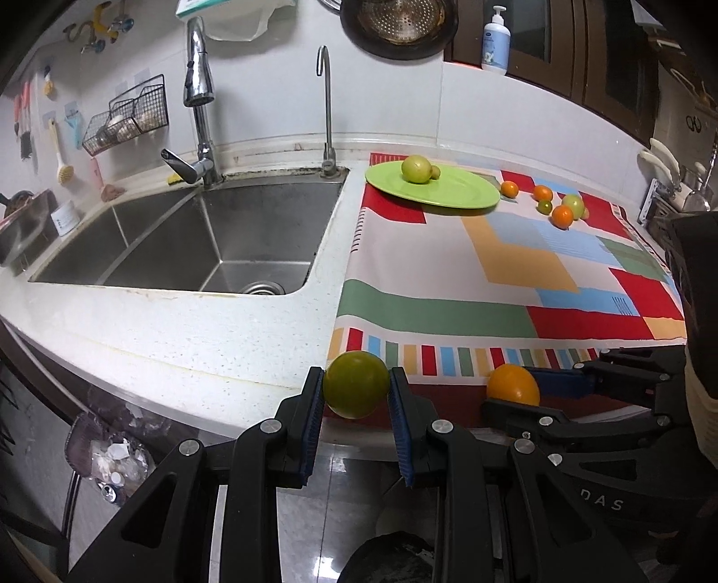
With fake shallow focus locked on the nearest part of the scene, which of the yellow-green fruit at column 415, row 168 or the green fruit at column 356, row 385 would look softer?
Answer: The yellow-green fruit.
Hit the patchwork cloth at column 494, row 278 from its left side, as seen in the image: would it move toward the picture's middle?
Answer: No.
